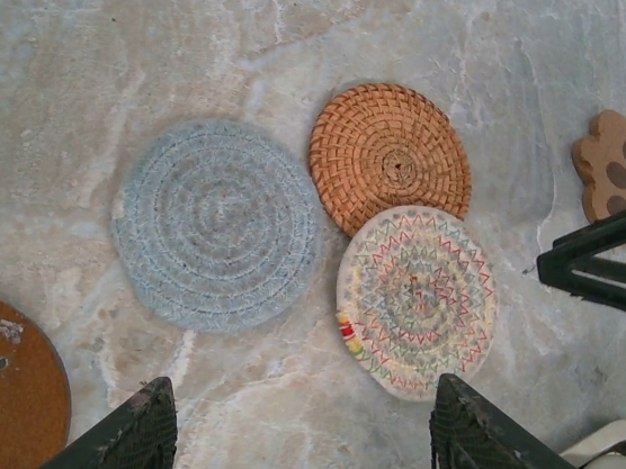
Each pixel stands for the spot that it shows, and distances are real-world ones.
the point at (527, 83) → the point at (73, 18) length = 11.8 in
greater camera distance (the point at (608, 364), the point at (280, 362)) = The point at (608, 364)
depth at the point at (53, 296) = 7.5 in
closer to viewer the point at (297, 51) vs the point at (527, 83) = The point at (297, 51)
est. distance the point at (53, 296) to the point at (608, 364) = 13.2 in
the point at (73, 18) compared to the point at (420, 150), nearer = The point at (73, 18)
Euclidean the point at (280, 362)–the point at (297, 51) = 7.0 in
